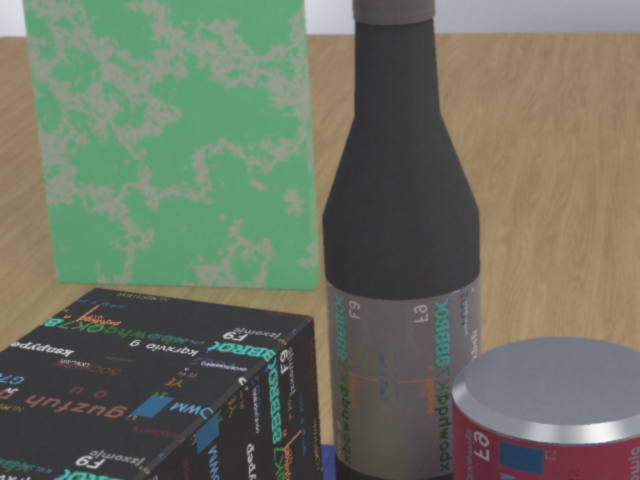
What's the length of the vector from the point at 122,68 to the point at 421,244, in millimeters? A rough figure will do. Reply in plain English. Around 2282 mm.
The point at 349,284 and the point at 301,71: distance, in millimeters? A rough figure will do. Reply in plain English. Roughly 2163 mm in a straight line.
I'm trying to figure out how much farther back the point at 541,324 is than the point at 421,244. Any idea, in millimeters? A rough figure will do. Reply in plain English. The point at 541,324 is 2103 mm farther back.
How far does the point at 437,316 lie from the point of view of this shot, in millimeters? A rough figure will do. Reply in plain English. It's roughly 531 mm from the lens.
